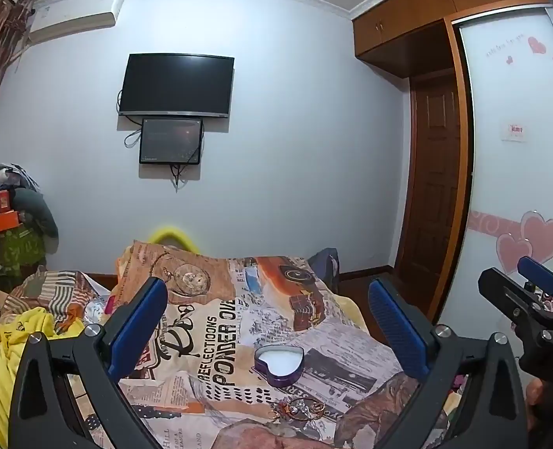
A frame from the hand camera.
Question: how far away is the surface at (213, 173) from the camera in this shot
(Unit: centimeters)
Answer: Around 153.1 centimeters.

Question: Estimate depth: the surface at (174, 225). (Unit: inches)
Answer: Around 59.7 inches.

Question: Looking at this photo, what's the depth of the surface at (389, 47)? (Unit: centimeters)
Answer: Around 135.7 centimeters.

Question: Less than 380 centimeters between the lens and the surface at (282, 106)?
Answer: Yes.

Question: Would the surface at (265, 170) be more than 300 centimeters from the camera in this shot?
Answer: No.

